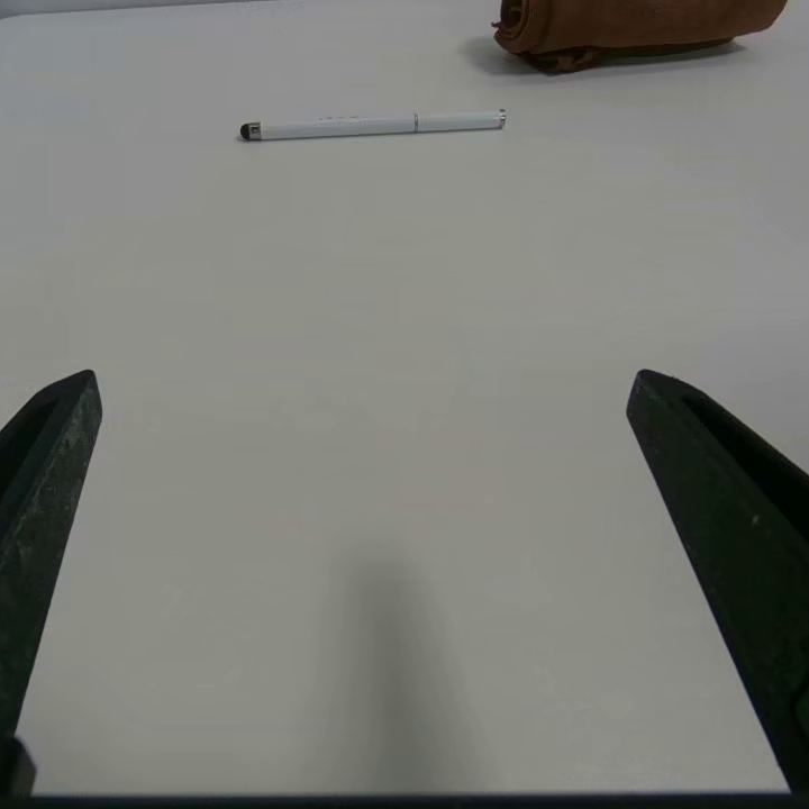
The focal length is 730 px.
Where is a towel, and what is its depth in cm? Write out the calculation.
Position in the image: (561, 32)
Edges: (496, 35), (736, 35)
Apparent size = 736 - 496 = 240 px
True size: about 14.2 cm
Depth = focal length * true size / apparent size = 730 * 14.2 / 240 = 43.2 cm
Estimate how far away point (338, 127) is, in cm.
38.7
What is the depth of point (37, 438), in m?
0.102
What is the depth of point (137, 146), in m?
0.396
